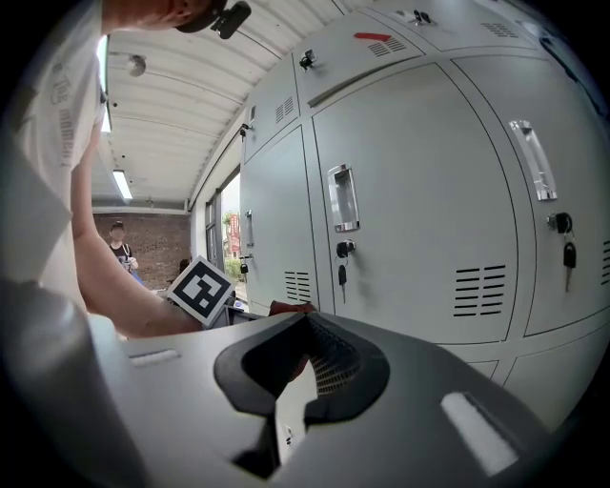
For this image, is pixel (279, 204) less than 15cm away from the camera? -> Nope
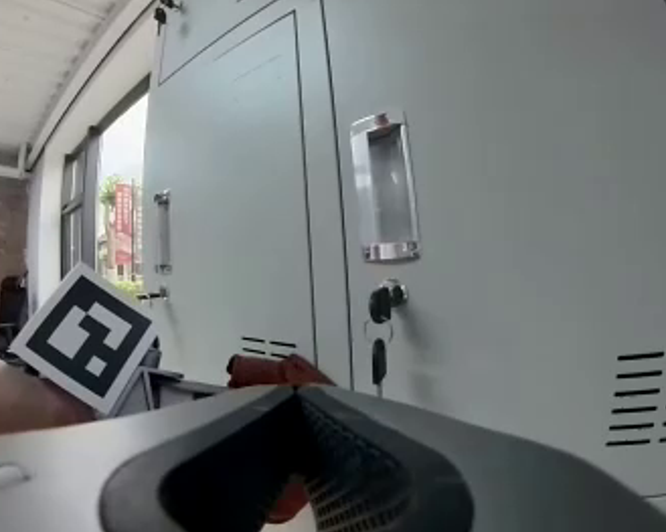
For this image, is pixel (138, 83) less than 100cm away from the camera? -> Nope
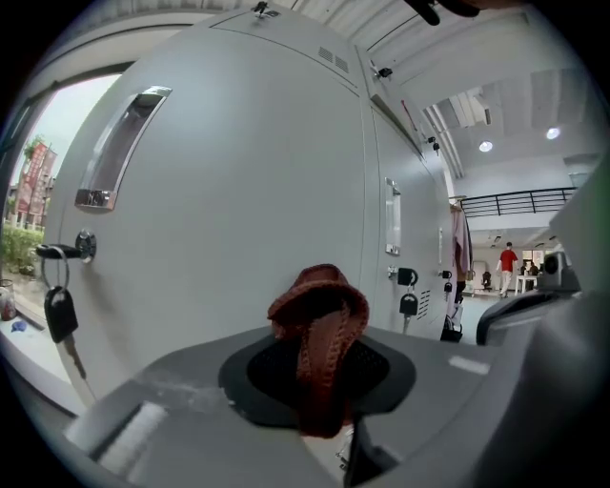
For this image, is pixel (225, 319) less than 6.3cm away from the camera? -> Nope
